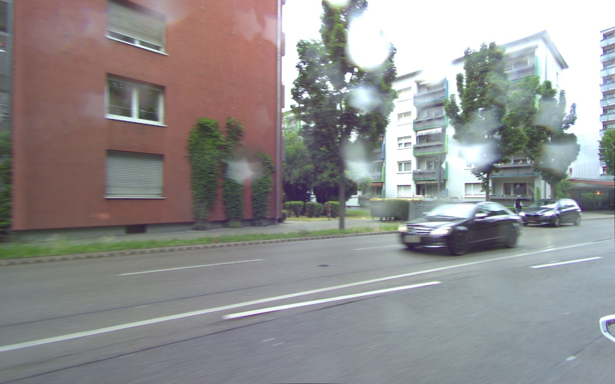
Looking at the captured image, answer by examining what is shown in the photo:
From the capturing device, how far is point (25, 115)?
9.71m

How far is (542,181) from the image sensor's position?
2835 centimetres

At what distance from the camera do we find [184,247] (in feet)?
31.1

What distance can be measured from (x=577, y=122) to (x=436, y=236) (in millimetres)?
76704

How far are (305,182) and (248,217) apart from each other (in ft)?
37.0

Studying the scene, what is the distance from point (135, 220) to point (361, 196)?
32.1m

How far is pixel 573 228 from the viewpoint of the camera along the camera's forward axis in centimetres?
1494

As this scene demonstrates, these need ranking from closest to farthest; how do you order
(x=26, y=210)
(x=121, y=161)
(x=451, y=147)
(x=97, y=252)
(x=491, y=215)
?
(x=97, y=252), (x=491, y=215), (x=26, y=210), (x=121, y=161), (x=451, y=147)

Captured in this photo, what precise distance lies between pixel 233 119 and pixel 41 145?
7.05 meters

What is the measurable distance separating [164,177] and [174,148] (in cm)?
117

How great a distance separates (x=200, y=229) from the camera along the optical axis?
12.8 m

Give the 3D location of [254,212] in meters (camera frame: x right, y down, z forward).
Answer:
(-2.70, 0.82, 15.35)

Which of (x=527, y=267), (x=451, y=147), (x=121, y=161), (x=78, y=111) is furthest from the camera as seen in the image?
(x=451, y=147)

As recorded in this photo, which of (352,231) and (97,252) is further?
(352,231)

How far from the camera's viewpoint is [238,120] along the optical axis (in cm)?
1478

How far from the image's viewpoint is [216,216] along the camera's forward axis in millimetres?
14048

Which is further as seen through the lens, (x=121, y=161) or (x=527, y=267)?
(x=121, y=161)

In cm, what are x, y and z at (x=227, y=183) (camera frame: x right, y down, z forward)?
(-368, -46, 1416)

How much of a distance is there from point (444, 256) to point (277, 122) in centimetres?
1117

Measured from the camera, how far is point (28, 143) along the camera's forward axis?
9769mm

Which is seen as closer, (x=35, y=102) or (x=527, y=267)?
(x=527, y=267)

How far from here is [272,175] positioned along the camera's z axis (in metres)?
16.2

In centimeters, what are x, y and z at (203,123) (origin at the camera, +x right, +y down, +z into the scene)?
(-458, -292, 1355)
